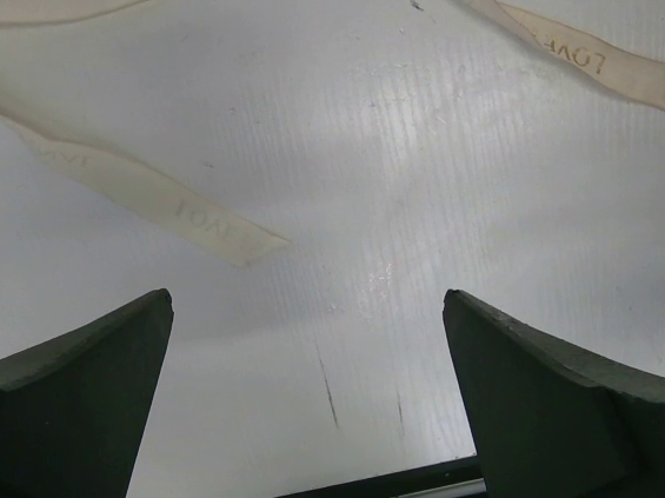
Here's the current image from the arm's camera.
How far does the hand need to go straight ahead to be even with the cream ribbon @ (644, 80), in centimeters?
Roughly 13.6 centimeters.

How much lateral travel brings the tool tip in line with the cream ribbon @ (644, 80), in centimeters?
Maybe 17.4 centimeters right.

